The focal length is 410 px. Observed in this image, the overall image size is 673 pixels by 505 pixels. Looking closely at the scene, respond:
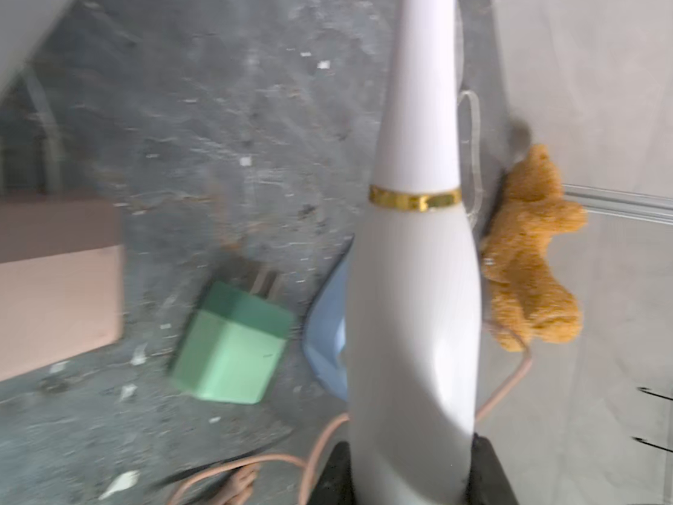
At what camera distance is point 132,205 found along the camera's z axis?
0.17 metres

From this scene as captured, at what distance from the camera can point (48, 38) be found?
0.14 meters

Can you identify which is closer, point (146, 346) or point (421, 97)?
point (421, 97)

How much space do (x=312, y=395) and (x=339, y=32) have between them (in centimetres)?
22.6

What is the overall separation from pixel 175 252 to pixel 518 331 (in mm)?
547

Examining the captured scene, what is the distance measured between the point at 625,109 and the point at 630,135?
0.06 m

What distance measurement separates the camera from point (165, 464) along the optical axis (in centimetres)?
21.0

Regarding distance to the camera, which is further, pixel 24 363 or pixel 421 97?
pixel 24 363

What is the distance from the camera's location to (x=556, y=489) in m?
0.63

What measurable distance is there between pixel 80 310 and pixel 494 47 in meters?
0.54

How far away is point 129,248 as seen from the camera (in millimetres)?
176

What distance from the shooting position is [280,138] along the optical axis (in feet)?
0.74

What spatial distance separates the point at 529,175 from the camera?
61.2 cm

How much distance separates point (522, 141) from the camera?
0.70 meters

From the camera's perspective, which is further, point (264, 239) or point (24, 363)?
point (264, 239)

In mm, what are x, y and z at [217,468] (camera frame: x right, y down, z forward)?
(-60, 107, 235)

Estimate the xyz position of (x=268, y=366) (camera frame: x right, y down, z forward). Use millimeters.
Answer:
(-31, 52, 212)

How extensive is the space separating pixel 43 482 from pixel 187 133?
5.15 inches

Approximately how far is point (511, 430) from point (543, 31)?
614 millimetres

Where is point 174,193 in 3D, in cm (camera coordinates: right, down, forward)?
(-6.5, -2.4, 18.5)

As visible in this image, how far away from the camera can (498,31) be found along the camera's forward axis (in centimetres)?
52.1

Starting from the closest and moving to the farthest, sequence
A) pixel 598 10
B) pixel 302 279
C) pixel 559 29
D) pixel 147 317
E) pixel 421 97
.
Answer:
pixel 421 97 < pixel 147 317 < pixel 302 279 < pixel 598 10 < pixel 559 29

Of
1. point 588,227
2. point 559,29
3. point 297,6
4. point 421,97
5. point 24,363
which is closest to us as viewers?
point 421,97
